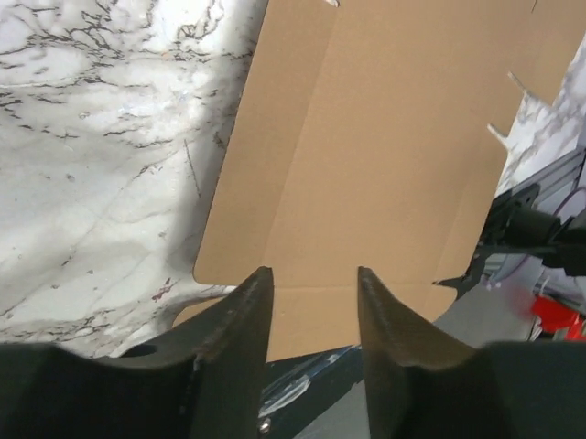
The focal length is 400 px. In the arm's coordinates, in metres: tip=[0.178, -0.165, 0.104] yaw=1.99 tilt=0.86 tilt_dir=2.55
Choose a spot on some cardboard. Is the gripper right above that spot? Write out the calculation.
Cardboard: at (365, 157)
Going straight down, the gripper lands at: (193, 204)
Error right in the picture: about 0.136 m
Error up in the picture: about -0.002 m
Picture right, in the arm's axes = (cos(yaw), sin(yaw)) = (cos(1.99), sin(1.99)) = (-0.407, 0.913)
Picture up, in the arm's axes = (-sin(yaw), cos(yaw)) = (-0.913, -0.407)
Move = error right * picture right + error up * picture up = 0.136 * (-0.407, 0.913) + (-0.002) * (-0.913, -0.407) = (-0.054, 0.125) m
New position = tip + move = (0.178, -0.165) + (-0.054, 0.125) = (0.124, -0.040) m
Length of the move = sqrt((-0.054)^2 + 0.125^2) = 0.136 m
Lined up (within 0.02 m)? 0.136 >= 0.02, so no
